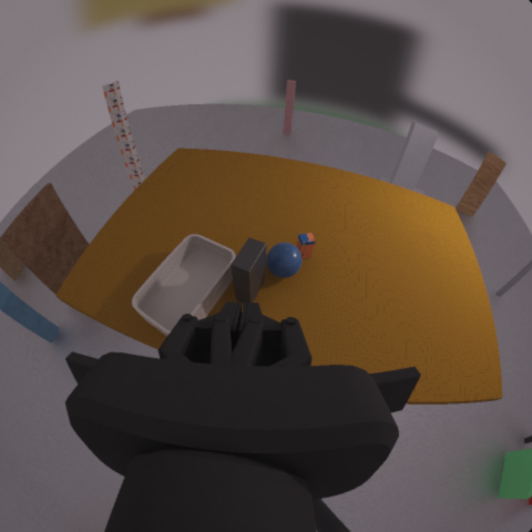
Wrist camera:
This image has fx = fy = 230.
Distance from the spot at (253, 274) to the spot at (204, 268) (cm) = 14.7
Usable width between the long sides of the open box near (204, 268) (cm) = 10.6
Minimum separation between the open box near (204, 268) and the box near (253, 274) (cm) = 2.5
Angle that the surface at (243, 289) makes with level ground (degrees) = 90
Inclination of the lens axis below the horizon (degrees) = 54
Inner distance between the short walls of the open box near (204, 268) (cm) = 18.0
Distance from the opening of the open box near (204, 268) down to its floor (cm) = 4.5
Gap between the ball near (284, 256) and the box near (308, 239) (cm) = 1.0
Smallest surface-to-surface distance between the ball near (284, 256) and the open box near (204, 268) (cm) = 5.7
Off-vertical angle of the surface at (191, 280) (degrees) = 90
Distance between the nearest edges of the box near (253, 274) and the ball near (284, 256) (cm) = 1.2
